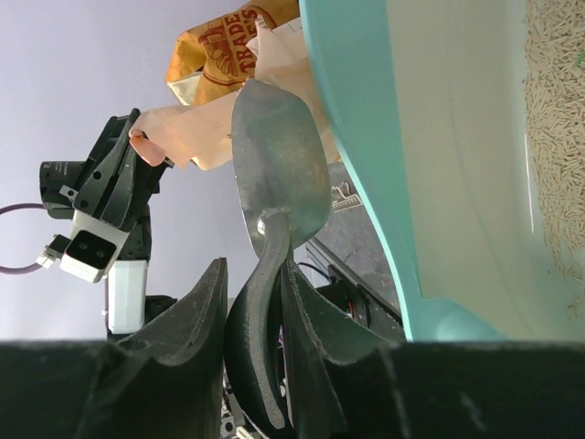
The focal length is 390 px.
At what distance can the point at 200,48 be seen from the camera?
63.5 cm

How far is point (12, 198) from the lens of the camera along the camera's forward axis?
0.890 meters

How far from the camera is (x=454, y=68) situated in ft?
0.991

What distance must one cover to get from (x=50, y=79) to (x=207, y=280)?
3.172 feet

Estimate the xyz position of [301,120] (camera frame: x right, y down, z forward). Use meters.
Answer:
(0.003, -0.045, 0.179)

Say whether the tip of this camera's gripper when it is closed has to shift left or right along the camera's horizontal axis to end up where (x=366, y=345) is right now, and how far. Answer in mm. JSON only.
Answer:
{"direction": "right", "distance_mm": 28}

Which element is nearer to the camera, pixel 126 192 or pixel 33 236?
pixel 126 192

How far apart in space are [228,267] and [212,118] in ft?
2.628

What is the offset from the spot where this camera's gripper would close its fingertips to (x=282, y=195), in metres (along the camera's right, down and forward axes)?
(0.010, -0.028, 0.016)

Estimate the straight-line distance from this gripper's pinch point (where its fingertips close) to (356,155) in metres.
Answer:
0.151

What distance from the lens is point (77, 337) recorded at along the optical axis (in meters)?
1.012

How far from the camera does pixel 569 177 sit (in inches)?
10.79

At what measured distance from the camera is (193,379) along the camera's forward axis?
0.069m

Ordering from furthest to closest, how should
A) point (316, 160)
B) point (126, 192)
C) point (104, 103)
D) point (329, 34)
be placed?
point (104, 103), point (126, 192), point (329, 34), point (316, 160)

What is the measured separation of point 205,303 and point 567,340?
1.068ft

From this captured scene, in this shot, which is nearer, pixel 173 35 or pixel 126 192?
pixel 126 192

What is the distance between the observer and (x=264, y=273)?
133 mm

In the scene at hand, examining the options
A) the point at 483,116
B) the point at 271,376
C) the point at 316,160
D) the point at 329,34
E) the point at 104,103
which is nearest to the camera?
the point at 271,376

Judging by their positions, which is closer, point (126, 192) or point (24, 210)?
point (126, 192)

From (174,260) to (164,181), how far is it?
0.697ft

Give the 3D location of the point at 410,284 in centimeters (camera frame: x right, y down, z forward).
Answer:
(8.5, 4.8, 29.4)

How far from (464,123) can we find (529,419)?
1.034ft

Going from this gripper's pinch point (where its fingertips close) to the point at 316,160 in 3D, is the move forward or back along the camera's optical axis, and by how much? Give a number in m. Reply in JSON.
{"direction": "forward", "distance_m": 0.027}

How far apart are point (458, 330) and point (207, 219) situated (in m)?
0.824

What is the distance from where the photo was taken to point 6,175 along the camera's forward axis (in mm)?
875

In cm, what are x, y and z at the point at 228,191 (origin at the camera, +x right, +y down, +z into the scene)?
(-17.1, -7.3, 102.4)

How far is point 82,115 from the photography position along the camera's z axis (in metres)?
0.888
